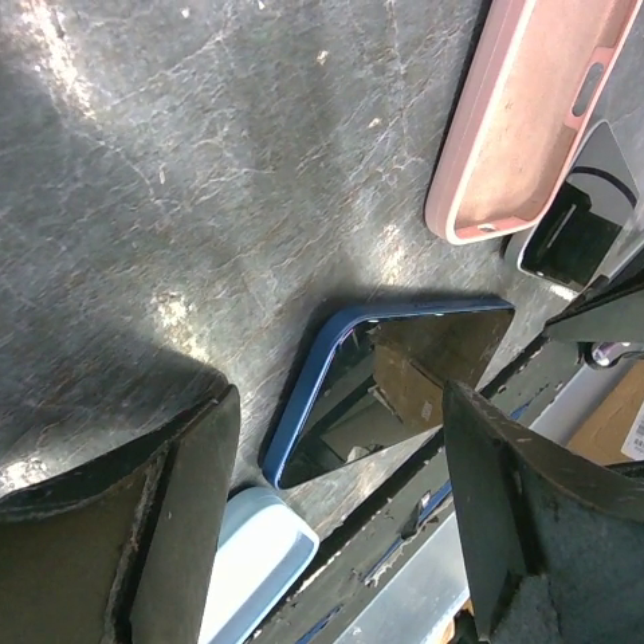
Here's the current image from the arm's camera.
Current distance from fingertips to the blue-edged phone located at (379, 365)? About 1.5 in from the blue-edged phone located at (379, 365).
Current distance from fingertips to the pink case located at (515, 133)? About 4.4 in from the pink case located at (515, 133).
